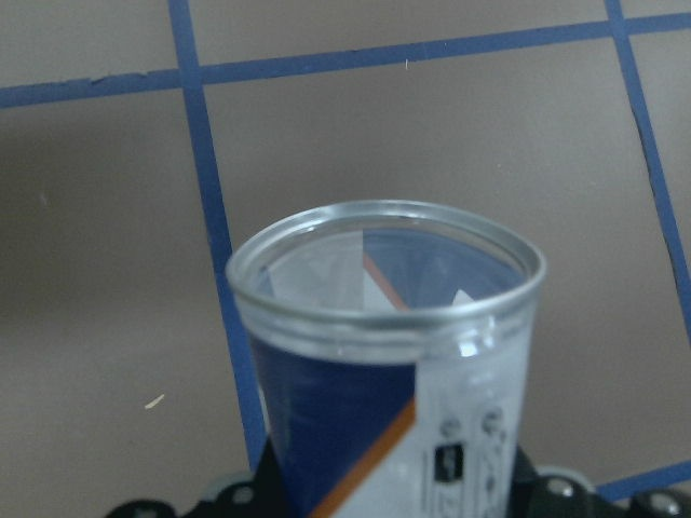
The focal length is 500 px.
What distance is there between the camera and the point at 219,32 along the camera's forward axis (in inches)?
9.75

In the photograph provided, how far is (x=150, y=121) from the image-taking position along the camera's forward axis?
23.8 centimetres

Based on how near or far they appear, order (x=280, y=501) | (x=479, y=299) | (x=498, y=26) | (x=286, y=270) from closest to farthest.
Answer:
1. (x=280, y=501)
2. (x=286, y=270)
3. (x=479, y=299)
4. (x=498, y=26)

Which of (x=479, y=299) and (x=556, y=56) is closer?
(x=479, y=299)

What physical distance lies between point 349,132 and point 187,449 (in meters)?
0.168

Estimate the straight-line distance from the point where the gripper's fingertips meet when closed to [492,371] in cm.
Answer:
6.2

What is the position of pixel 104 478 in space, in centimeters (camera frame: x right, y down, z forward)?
(-10.6, 9.5, 21.8)

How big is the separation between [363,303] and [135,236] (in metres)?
0.111

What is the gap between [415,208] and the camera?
25.1 cm

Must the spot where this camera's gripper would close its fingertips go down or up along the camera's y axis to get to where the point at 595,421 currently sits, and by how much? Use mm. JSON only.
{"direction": "down", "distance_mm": 24}

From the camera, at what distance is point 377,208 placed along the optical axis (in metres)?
0.247

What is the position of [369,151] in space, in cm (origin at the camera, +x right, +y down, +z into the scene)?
(1.2, -5.5, 25.2)

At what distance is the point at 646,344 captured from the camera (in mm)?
263

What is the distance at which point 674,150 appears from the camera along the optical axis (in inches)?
10.98

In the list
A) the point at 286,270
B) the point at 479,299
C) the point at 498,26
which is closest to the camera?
the point at 286,270

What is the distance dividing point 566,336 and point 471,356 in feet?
0.384

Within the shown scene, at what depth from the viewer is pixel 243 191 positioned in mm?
241

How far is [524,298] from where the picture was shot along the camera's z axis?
0.251 m

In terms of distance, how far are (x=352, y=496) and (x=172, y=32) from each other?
228 millimetres

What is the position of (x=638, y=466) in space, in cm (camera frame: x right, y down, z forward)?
(14.9, 10.6, 25.5)

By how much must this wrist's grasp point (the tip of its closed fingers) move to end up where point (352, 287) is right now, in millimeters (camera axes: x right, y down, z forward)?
(-10, -46, 54)

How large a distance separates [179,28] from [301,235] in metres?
0.120

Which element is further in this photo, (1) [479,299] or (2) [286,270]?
(1) [479,299]

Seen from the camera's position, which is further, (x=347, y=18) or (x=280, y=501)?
(x=347, y=18)

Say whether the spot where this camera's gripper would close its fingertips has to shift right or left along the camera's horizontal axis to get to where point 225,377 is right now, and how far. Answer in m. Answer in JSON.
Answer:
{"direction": "left", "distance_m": 0.068}

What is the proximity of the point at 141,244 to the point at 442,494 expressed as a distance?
174 mm

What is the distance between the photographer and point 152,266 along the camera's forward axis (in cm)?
23.1
